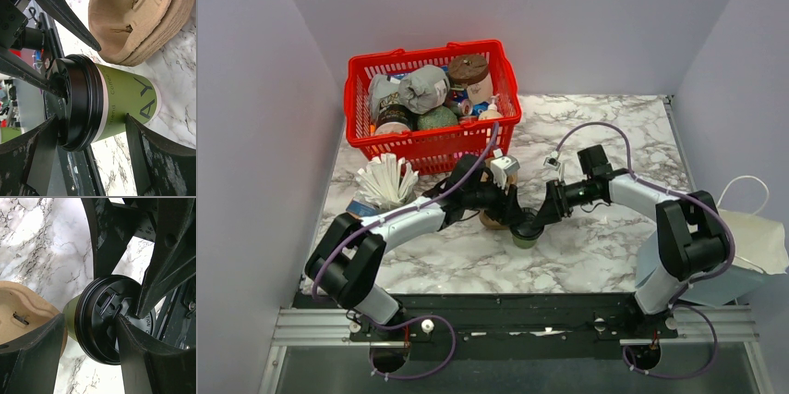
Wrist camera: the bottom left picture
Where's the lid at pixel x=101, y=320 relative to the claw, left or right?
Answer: right
